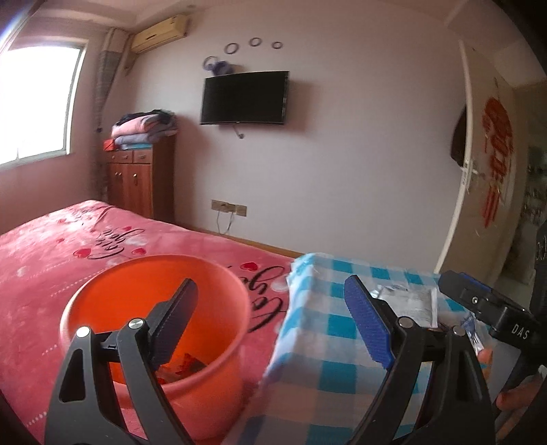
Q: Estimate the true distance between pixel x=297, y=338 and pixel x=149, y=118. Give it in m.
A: 1.833 metres
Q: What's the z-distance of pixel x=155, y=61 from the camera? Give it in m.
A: 1.560 metres
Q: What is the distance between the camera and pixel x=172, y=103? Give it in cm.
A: 165.8 centimetres
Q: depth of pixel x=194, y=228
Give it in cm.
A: 199.2 centimetres
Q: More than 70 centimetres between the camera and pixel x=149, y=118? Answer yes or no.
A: yes
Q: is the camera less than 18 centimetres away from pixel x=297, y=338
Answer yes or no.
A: no
